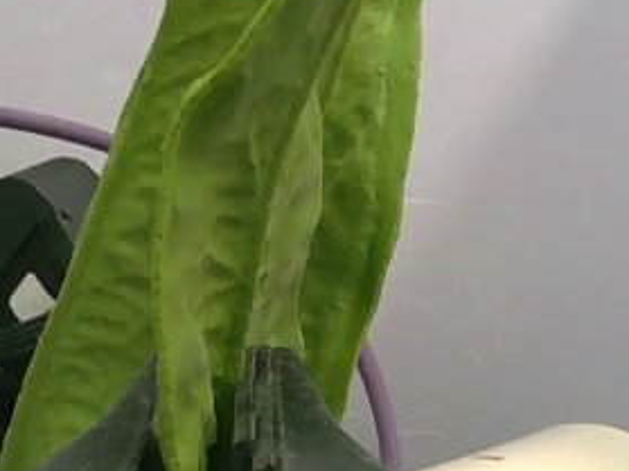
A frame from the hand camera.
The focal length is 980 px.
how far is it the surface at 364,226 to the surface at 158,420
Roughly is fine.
5 centimeters

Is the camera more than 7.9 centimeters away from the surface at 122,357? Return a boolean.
true

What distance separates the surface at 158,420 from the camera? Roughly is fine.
11 centimeters

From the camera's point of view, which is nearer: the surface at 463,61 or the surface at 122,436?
the surface at 122,436

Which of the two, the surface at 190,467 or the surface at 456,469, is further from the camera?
the surface at 456,469

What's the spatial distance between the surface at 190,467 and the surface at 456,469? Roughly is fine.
44 centimeters

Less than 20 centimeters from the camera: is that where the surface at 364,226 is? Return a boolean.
true

